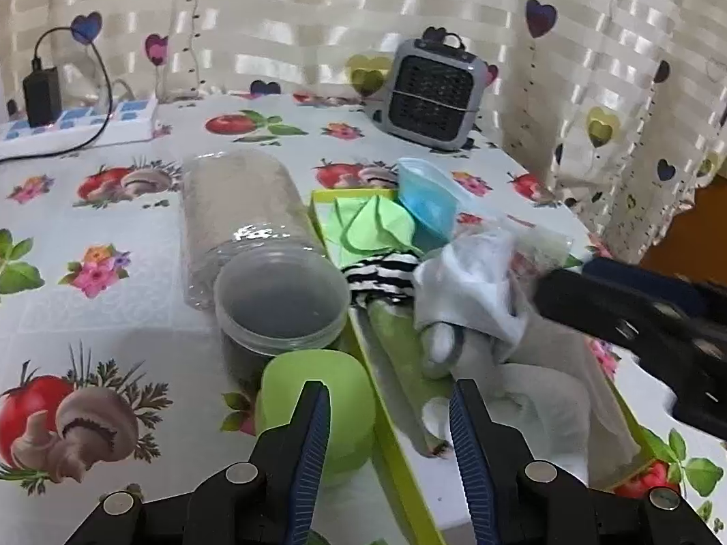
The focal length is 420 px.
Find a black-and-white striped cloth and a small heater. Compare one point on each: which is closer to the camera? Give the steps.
Black-and-white striped cloth: at (381, 277), depth ≈ 22.3 cm
Small heater: at (434, 86), depth ≈ 43.5 cm
Compare the depths: 22.3 < 43.5
Answer: black-and-white striped cloth
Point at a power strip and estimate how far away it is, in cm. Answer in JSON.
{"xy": [131, 121], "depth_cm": 35.7}
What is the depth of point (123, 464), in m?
0.16
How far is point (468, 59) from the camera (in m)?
0.41
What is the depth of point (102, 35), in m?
0.36
